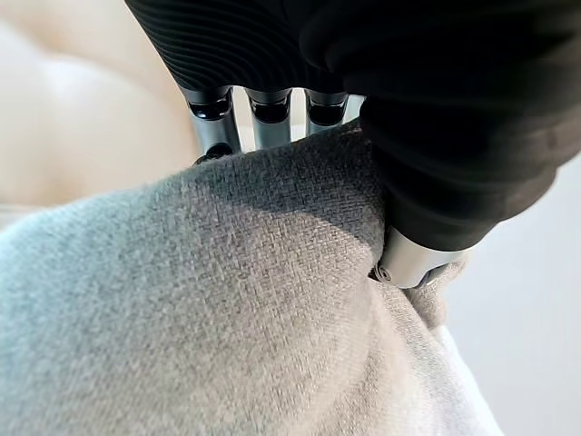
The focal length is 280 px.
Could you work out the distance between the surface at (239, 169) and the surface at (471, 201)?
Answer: A string stretched from the surface at (239, 169) to the surface at (471, 201) would measure 54 mm.
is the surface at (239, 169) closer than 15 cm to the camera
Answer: yes
